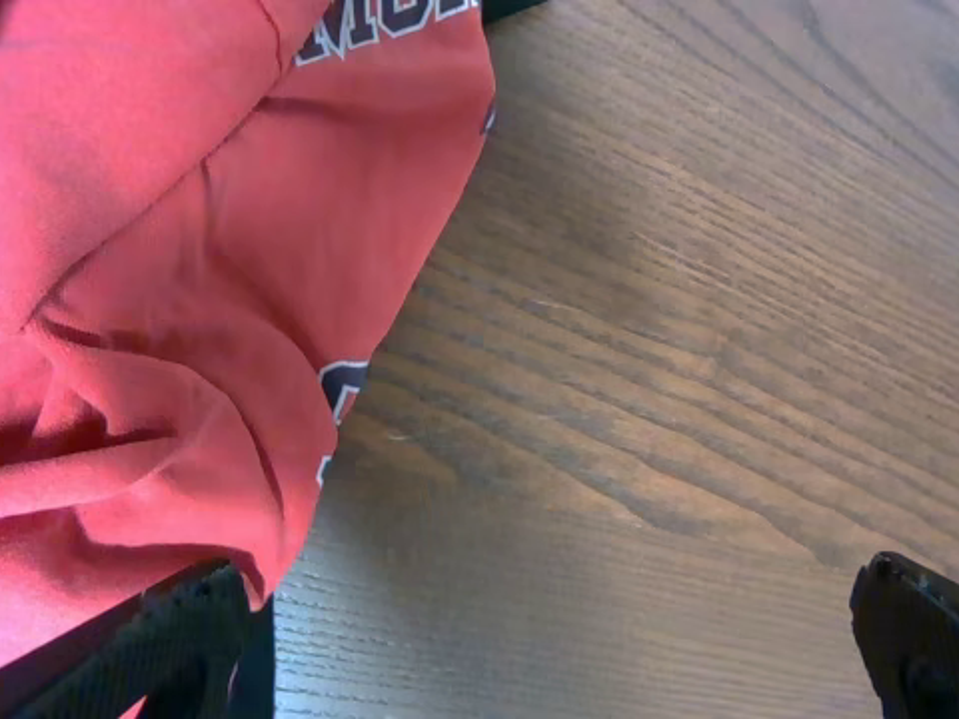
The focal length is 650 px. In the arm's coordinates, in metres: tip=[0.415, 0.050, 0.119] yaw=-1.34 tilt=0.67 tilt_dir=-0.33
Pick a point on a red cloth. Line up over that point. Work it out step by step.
Red cloth: at (184, 192)
Spot straight below the gripper: (396, 497)
Gap right in the picture ≈ -0.061 m
Gap up in the picture ≈ 0.080 m
Picture right, in the arm's axes = (cos(yaw), sin(yaw)) = (cos(-1.34), sin(-1.34)) = (0.229, -0.973)
Picture up, in the arm's axes = (-sin(yaw), cos(yaw)) = (0.973, 0.229)
Move = gap right × picture right + gap up × picture up = -0.061 × (0.229, -0.973) + 0.080 × (0.973, 0.229) = (0.064, 0.078) m
New position = tip + move = (0.415, 0.050) + (0.064, 0.078) = (0.479, 0.128) m
Length of the move = √(0.064² + 0.078²) = 0.101 m
Lined up to begin with (within 0.02 m)? 0.101 ≥ 0.02, so no
